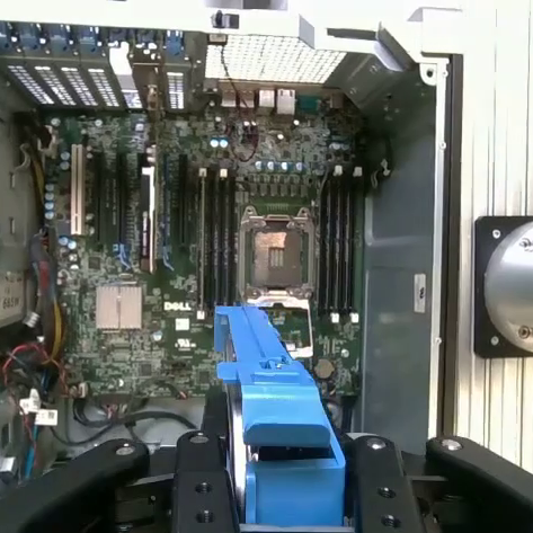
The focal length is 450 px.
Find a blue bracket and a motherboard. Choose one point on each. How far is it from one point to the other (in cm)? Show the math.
Blue bracket: pixel (296, 490), depth ≈ 10.0 cm
Motherboard: pixel (181, 216), depth ≈ 44.1 cm
Gap across the image ≈ 12.1 cm
Depth gap = 44.1 - 10.0 = 34.1 cm
Distance = √(gap across the image² + depth gap²) = √(12.1² + 34.1²) = 36.2 cm
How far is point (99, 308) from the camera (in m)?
0.44
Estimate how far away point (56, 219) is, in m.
0.44
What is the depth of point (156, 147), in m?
0.38
